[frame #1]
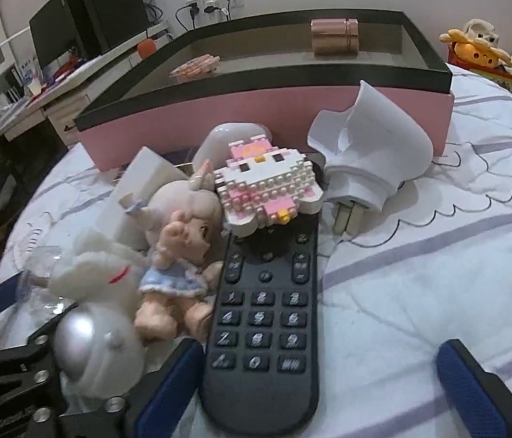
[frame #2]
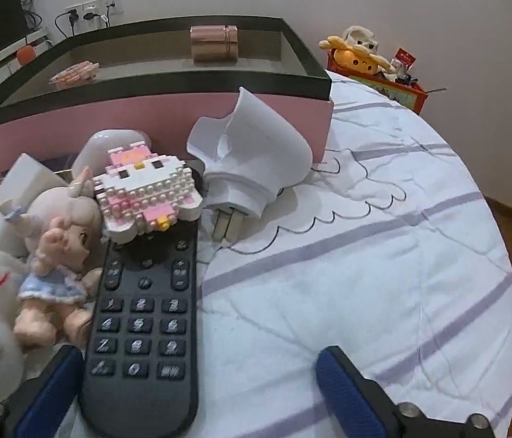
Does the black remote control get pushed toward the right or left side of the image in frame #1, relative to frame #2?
right
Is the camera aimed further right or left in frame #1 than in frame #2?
left
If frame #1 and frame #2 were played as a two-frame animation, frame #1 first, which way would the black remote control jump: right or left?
left
